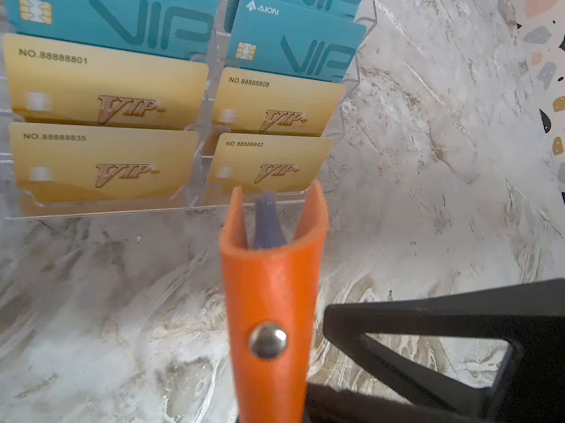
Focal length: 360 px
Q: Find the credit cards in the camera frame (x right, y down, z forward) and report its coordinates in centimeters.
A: (-7.9, -5.9, 17.0)
